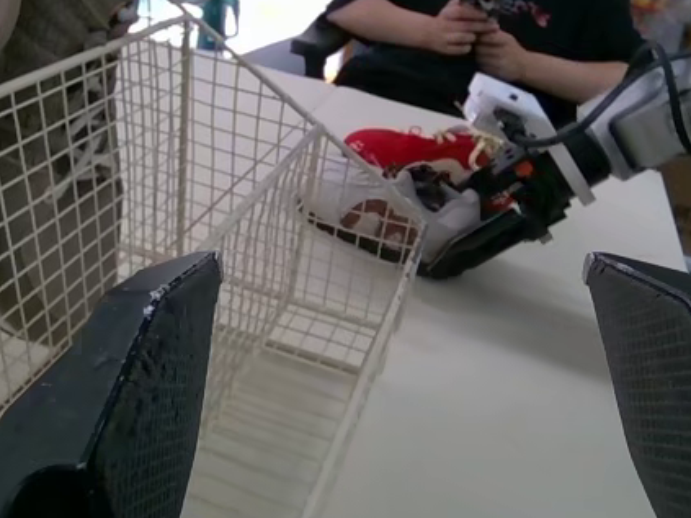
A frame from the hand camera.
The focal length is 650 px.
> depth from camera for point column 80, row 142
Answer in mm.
Looks like 273 millimeters.
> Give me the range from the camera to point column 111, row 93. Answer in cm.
I'd say 28.0 centimeters.
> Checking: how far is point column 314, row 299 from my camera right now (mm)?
Depth: 432 millimeters.
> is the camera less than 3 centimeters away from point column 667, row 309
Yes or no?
no
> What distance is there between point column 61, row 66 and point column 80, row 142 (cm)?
That's roughly 5.5 centimeters.
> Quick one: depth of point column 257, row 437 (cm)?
It's roughly 33.7 centimeters from the lens.
